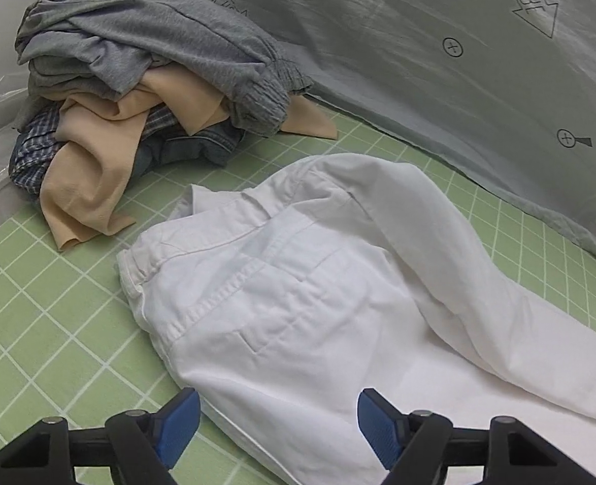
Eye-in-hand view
Which is the more faraway one, pixel (385, 37) or pixel (198, 432)?
pixel (385, 37)
What's the distance from my viewpoint to the green grid mat at pixel (0, 333) in centimeters? Just the number.
22.7
Okay, pixel (48, 362) versus pixel (530, 245): which one's closer to the camera?
pixel (48, 362)
